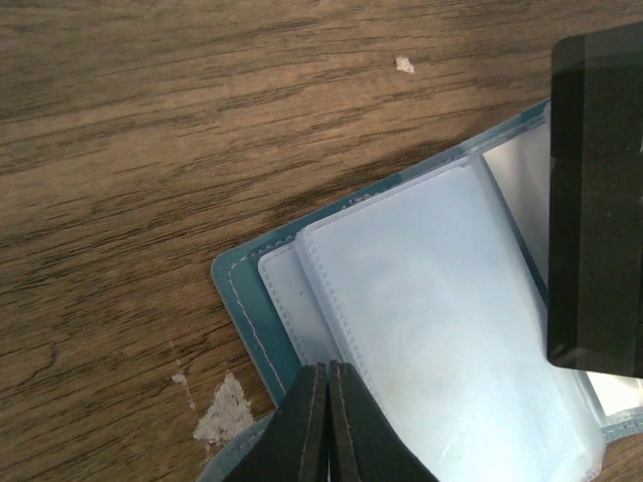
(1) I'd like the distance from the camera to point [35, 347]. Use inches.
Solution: Close to 3.4 in.
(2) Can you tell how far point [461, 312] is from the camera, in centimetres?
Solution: About 10.0 cm.
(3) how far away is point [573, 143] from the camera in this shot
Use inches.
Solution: Somewhere near 3.7 in.
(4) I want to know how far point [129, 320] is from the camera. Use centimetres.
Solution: Depth: 9.3 cm.
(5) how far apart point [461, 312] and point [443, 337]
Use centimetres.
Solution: Approximately 0.8 cm.
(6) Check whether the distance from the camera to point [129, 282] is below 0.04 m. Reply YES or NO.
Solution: NO
